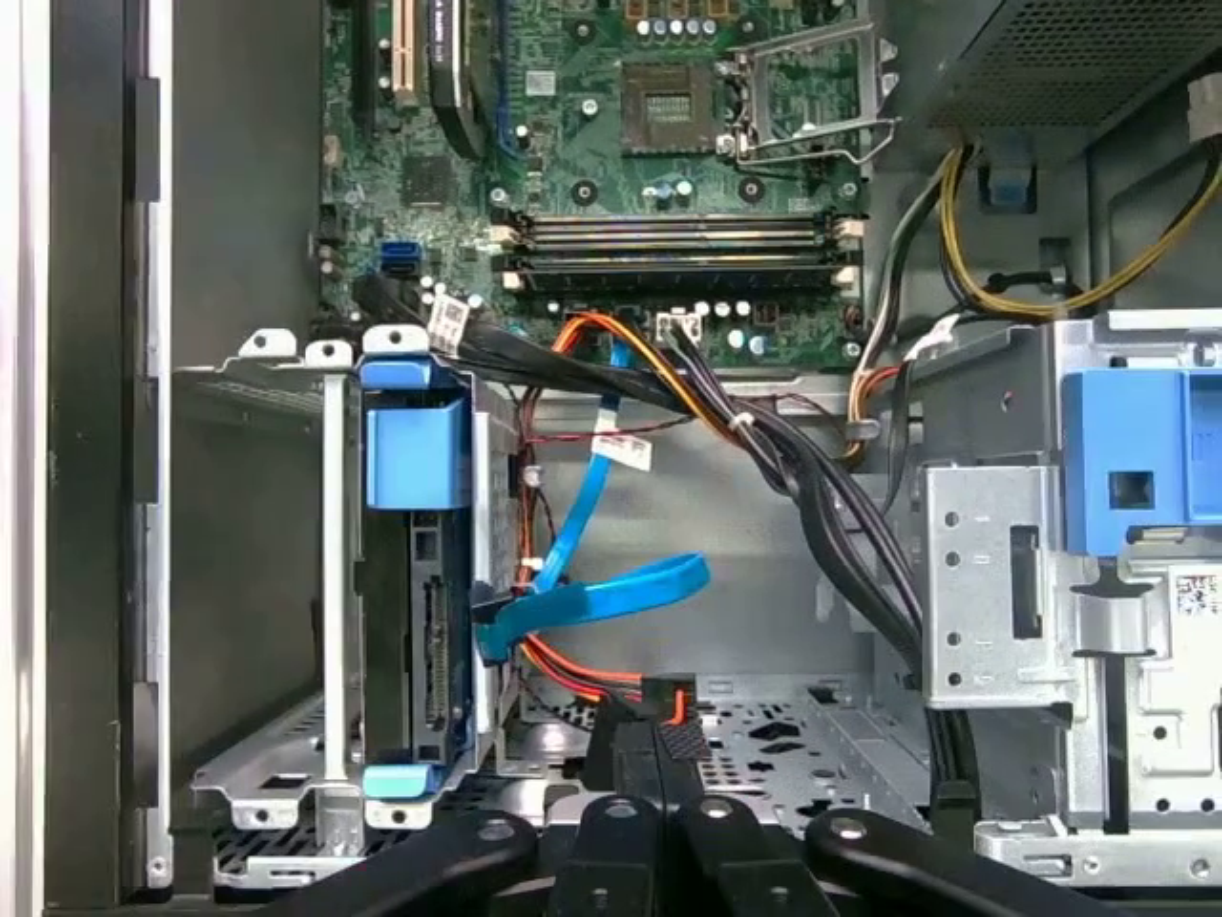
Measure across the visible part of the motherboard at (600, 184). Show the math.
Actual size ≈ 24.5 cm
Edge pixels: (323, 184), (867, 184)
Size in the image = 867 - 323 = 544 px
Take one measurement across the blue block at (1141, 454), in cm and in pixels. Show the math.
Actual size ≈ 3.8 cm
Edge pixels: (1141, 369), (1141, 526)
Size in the image = 526 - 369 = 157 px
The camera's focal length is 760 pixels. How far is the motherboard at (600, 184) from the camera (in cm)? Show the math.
Distance from the camera = focal length * actual size / size in the image = 760 * 24.5 / 544 = 34.2 cm
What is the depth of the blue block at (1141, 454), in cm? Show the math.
Distance from the camera = focal length * actual size / size in the image = 760 * 3.8 / 157 = 18.4 cm
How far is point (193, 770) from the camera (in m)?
0.209
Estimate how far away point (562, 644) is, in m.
0.352
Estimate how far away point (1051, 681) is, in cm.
18.9
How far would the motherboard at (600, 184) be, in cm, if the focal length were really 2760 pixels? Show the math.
Distance from the camera = focal length * actual size / size in the image = 2760 * 24.5 / 544 = 124.3 cm
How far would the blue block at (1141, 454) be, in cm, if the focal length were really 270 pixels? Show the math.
Distance from the camera = focal length * actual size / size in the image = 270 * 3.8 / 157 = 6.5 cm
